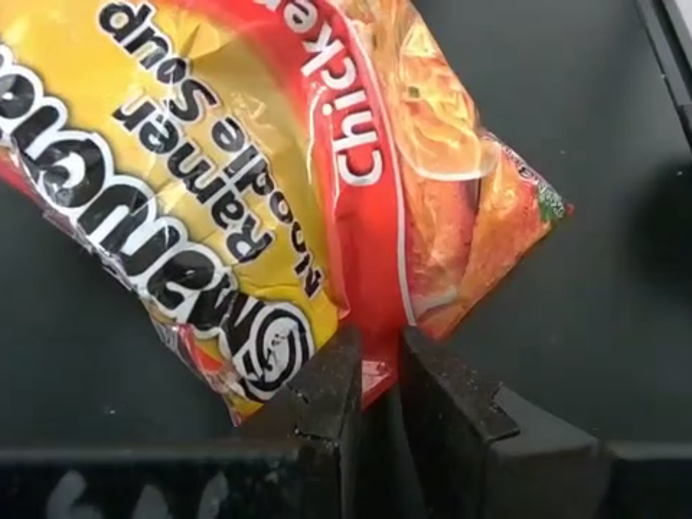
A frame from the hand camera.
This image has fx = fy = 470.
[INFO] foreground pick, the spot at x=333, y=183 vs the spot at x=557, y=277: The spot at x=333, y=183
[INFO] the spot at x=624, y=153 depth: 16.5 cm
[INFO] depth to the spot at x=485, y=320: 13.3 cm
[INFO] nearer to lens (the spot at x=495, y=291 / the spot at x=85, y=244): The spot at x=85, y=244
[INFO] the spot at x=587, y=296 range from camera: 14.1 cm
